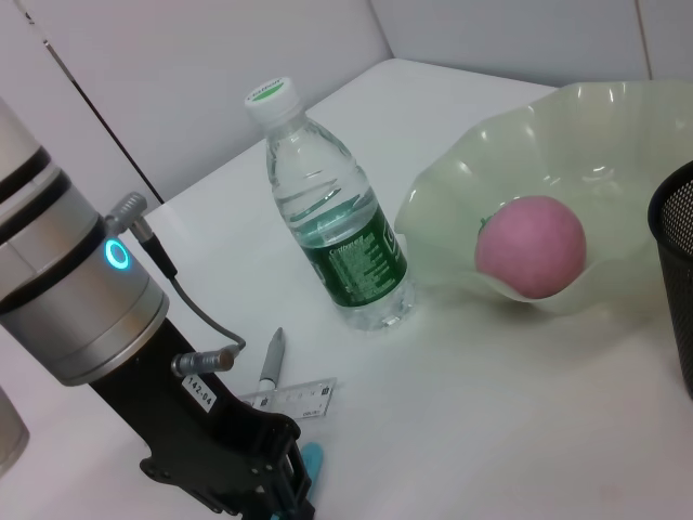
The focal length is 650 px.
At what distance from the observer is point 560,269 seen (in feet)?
1.251

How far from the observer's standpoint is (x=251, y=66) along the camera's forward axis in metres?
0.821

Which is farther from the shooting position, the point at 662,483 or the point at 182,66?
the point at 182,66

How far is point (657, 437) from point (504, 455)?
0.074m

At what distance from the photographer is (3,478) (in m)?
0.509

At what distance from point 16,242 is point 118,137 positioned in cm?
58.3

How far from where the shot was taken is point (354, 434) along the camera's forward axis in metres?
0.394

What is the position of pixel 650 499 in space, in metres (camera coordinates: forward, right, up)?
(0.292, 0.131, -0.105)

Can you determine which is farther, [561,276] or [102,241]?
[561,276]

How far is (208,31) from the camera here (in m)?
0.783

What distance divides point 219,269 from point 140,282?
335 millimetres

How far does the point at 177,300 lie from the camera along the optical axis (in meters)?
0.612

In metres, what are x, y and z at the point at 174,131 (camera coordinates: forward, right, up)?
(0.819, -0.222, 0.161)

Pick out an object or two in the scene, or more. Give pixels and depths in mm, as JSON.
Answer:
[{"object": "green fruit plate", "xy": [606, 120], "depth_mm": 464}, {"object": "bottle", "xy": [334, 220], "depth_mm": 404}, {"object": "pink peach", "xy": [531, 245], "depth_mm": 379}]

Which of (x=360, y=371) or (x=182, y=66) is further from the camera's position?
(x=182, y=66)

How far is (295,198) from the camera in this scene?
400 mm

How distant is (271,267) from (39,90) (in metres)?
0.372

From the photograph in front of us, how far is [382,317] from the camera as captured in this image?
449 millimetres
